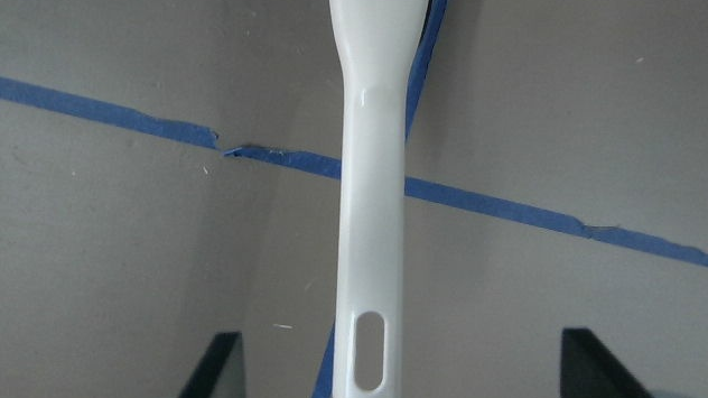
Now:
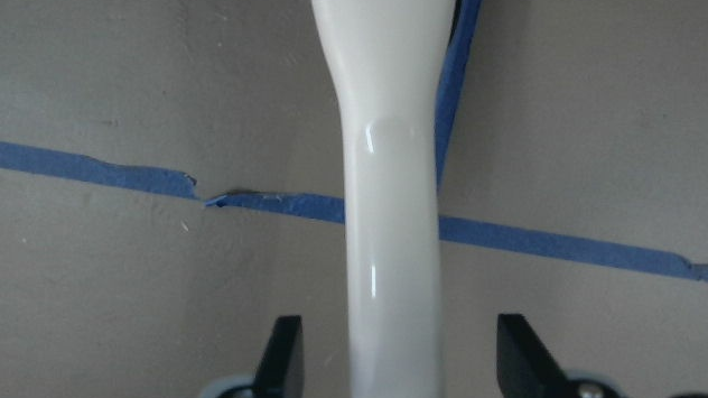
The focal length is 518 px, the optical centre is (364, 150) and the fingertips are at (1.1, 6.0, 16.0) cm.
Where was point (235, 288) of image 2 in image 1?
[240, 223]
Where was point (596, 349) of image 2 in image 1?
[512, 288]
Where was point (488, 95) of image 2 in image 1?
[444, 88]
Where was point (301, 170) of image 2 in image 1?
[301, 133]
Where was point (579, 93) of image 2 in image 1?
[509, 91]
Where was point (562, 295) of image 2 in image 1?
[489, 243]
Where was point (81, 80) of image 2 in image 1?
[137, 50]
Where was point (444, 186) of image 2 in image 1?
[407, 152]
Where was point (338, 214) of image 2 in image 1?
[326, 169]
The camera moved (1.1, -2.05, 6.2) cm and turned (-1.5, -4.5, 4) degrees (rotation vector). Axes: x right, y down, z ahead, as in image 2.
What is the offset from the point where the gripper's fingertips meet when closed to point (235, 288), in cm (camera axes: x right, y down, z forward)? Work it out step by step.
Same point in image 1: (240, 223)
Lens distortion: small
Corrected for the turn = (240, 223) rotated by (1.5, 4.5, -4) degrees = (287, 215)
Disparity in y = 215 - 288 = -73 px
Pixels from centre = 215 - 150 = 65 px
Depth = (focal length * move down - pixels from centre * move ahead) / disparity = (518 * (-2.05) - 65 * 6.2) / (-73) = (-1061.9 - 403) / (-73) = -1464.9 / (-73) = 20.1 cm
Right of the camera = (x - centre x) * depth / focal length = (235 - 364) * 20.1 / 518 = -5.0 cm
Down from the camera = (y - centre y) * depth / focal length = (288 - 150) * 20.1 / 518 = 5.4 cm
Offset = (right, down, depth) - fingertips = (-5.0, 5.4, 20.1) - (1.1, 6.0, 16.0) = (-6.1, -0.6, 4.1) cm
Is that point where the fingertips would close? no
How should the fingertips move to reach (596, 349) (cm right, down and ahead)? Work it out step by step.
Same point in image 1: (512, 288)
Lens distortion: small
Corrected for the turn = (512, 288) rotated by (1.5, 4.5, -4) degrees = (565, 265)
Disparity in y = 265 - 349 = -84 px
Pixels from centre = 265 - 150 = 115 px
Depth = (focal length * move down - pixels from centre * move ahead) / disparity = (518 * (-2.05) - 115 * 6.2) / (-84) = (-1061.9 - 713) / (-84) = -1774.9 / (-84) = 21.1 cm
Right of the camera = (x - centre x) * depth / focal length = (596 - 364) * 21.1 / 518 = 9.5 cm
Down from the camera = (y - centre y) * depth / focal length = (349 - 150) * 21.1 / 518 = 8.1 cm
Offset = (right, down, depth) - fingertips = (9.5, 8.1, 21.1) - (1.1, 6.0, 16.0) = (8.4, 2.1, 5.1) cm
Is that point where the fingertips would close? no
